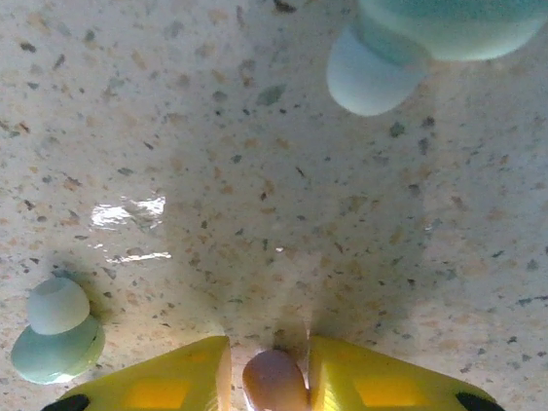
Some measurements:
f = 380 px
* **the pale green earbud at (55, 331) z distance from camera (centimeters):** 7.8
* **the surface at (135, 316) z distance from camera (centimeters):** 9.0
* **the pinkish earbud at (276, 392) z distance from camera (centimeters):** 8.3
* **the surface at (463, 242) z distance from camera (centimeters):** 7.1
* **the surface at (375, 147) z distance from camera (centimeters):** 6.3
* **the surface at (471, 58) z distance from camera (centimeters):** 4.7
